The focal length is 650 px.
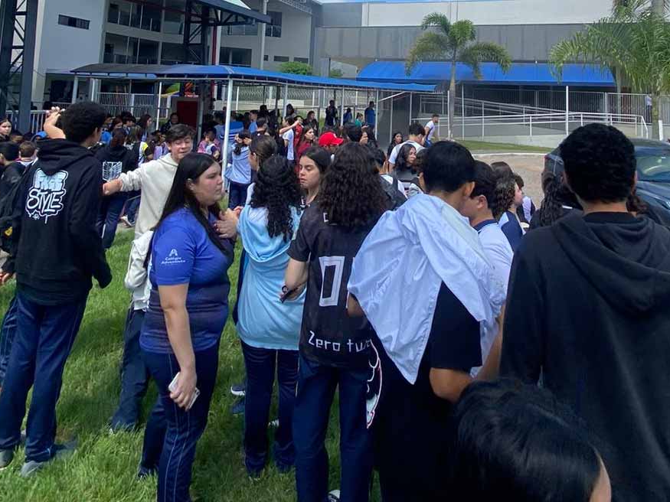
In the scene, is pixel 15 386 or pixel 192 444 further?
pixel 15 386

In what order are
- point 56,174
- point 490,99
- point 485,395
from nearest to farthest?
point 485,395
point 56,174
point 490,99

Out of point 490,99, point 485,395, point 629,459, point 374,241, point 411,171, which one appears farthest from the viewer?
point 490,99

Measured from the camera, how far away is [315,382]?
311 centimetres

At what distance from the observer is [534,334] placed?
6.13 feet

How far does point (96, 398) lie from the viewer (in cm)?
474

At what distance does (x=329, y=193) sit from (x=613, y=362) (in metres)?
1.63

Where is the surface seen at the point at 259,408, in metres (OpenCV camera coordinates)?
(-0.43, 0.89, 3.70)

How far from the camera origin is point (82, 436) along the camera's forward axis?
4.16m

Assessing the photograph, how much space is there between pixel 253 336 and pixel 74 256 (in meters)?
1.11

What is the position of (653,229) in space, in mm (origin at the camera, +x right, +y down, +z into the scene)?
(908, -60, 1877)

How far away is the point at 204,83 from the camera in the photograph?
17384mm

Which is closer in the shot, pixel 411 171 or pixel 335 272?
pixel 335 272

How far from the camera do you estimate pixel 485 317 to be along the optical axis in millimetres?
1986

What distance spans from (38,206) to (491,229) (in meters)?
2.46

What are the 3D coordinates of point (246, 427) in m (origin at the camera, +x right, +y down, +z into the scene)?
(-0.52, 1.03, 3.81)

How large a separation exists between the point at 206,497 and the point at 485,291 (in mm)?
2292

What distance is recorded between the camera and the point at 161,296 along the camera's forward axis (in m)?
2.92

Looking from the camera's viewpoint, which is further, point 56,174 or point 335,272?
point 56,174

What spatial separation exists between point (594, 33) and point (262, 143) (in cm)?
1352

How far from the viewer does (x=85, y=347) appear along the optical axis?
5.70m

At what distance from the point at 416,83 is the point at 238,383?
32.9 metres

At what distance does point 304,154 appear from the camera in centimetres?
388
